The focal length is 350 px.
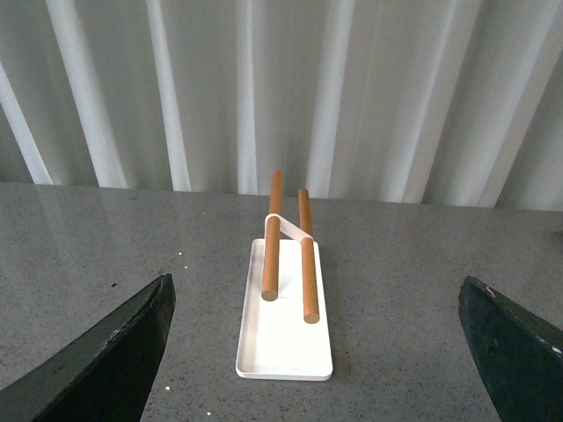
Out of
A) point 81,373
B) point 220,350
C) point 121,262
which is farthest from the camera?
point 121,262

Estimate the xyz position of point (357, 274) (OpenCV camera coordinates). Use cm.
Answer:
(11.7, 8.9, 53.4)

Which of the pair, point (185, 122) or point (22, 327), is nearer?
point (22, 327)

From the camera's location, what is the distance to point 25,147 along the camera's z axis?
69.6 cm

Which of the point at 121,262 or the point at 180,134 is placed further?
the point at 180,134

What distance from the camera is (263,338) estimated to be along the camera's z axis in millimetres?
421

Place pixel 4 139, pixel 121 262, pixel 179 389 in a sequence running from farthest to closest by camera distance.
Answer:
pixel 4 139 → pixel 121 262 → pixel 179 389

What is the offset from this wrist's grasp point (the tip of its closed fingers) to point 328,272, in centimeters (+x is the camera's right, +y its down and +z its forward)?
(6.4, 6.4, 43.5)

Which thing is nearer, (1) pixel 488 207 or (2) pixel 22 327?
(2) pixel 22 327

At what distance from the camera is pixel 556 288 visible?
526 mm

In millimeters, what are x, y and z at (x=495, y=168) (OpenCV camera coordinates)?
(426, -96, 690)

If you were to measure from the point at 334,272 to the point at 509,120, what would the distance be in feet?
1.421

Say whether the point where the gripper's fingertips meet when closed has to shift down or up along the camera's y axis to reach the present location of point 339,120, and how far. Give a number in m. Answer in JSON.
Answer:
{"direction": "up", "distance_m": 0.197}

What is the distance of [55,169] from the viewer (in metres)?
0.734

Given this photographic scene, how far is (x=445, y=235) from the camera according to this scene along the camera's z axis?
2.100ft

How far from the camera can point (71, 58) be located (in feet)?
1.942

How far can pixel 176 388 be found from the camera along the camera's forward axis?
365 millimetres

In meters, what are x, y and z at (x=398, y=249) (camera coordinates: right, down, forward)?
(0.201, 0.056, 0.596)

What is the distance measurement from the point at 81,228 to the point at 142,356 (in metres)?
0.620

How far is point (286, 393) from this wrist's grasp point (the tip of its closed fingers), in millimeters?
310

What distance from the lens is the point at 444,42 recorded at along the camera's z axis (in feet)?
1.827

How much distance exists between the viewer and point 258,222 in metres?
0.648

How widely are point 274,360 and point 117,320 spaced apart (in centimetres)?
34.9

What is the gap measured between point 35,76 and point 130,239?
0.362 metres

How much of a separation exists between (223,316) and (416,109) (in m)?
0.491

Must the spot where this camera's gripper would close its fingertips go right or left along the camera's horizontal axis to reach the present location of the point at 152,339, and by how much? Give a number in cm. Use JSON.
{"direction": "left", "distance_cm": 4.0}

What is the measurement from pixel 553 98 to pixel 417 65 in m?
0.280
